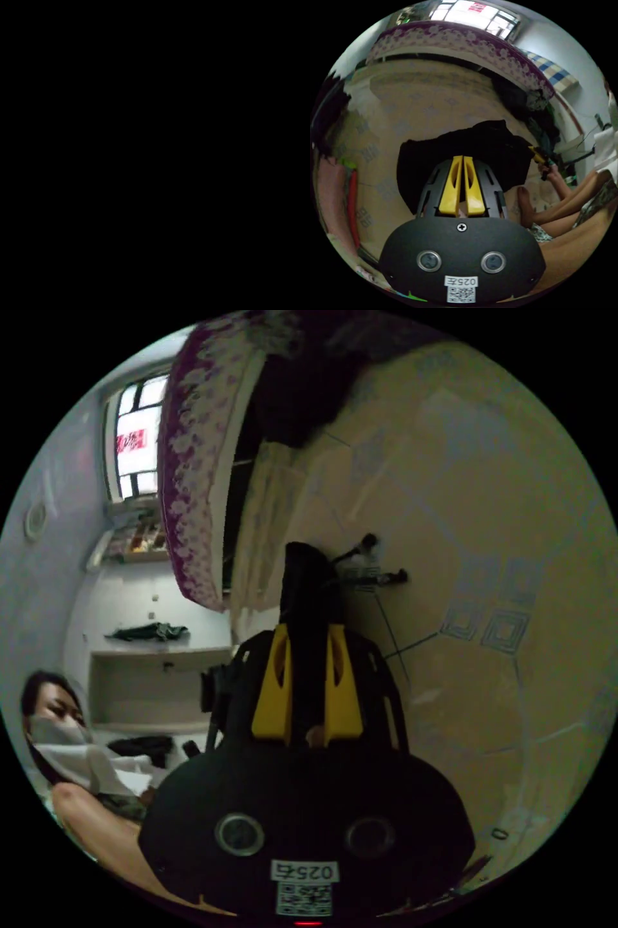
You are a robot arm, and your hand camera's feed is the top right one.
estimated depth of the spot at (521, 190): 423 mm
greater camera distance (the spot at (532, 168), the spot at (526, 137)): the spot at (526, 137)
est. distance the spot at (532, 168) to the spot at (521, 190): 269 mm
